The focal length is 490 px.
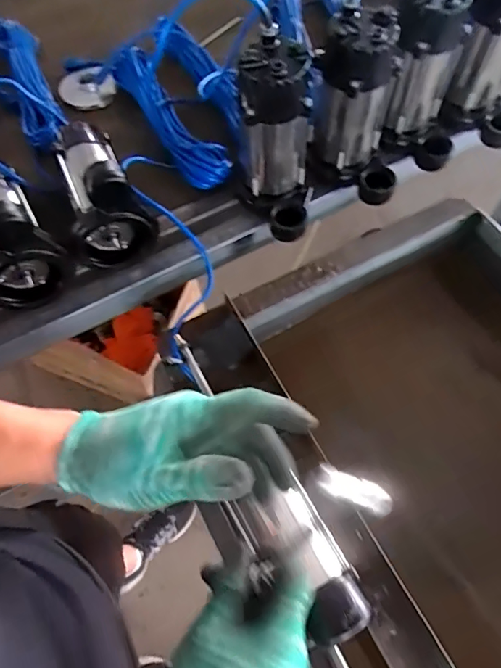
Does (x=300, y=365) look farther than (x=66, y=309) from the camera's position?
Yes

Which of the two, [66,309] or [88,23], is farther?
[88,23]

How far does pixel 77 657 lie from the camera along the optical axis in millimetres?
363

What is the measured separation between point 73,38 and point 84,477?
4.078 ft

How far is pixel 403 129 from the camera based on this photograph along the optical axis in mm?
797

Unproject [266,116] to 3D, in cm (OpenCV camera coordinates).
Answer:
(2.0, -28.0, 61.5)

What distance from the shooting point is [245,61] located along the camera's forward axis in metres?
0.577

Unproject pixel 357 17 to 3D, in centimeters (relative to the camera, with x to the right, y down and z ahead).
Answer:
(14.1, -41.4, 62.5)

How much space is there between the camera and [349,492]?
293 mm

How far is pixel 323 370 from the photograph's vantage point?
0.903 m

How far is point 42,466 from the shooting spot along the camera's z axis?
330 mm

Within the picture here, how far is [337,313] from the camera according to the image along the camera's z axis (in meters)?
0.877

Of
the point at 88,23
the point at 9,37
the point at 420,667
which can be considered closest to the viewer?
the point at 420,667

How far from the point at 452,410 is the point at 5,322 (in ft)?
2.411

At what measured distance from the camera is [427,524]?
2.596ft

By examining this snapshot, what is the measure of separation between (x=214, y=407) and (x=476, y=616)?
0.622 metres

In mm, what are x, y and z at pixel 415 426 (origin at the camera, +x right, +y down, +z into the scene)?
(290, 163, 868)

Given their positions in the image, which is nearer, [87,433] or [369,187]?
[87,433]

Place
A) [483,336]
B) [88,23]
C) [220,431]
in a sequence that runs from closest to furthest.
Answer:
1. [220,431]
2. [483,336]
3. [88,23]

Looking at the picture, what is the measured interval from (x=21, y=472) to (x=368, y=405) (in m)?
0.674

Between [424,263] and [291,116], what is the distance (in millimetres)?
356

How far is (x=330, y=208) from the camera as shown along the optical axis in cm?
81.6

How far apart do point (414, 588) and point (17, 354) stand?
2.236 feet
